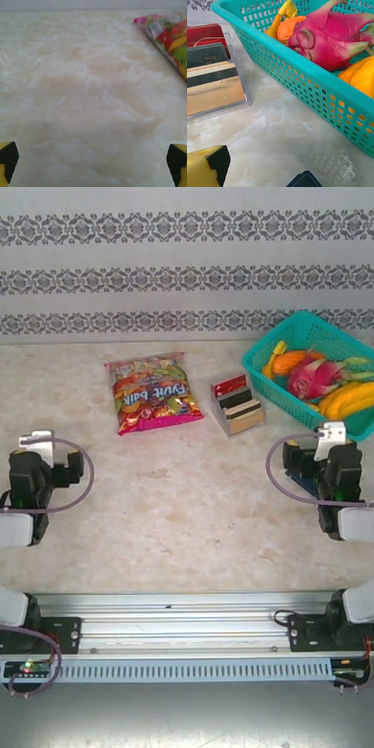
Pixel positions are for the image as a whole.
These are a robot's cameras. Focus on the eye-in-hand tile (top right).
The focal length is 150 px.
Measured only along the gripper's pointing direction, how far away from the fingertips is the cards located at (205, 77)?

I'd say 12.7cm.

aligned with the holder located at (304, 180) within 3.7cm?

no

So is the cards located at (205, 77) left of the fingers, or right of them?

Left, I think.

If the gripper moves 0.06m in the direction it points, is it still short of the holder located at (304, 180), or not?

no

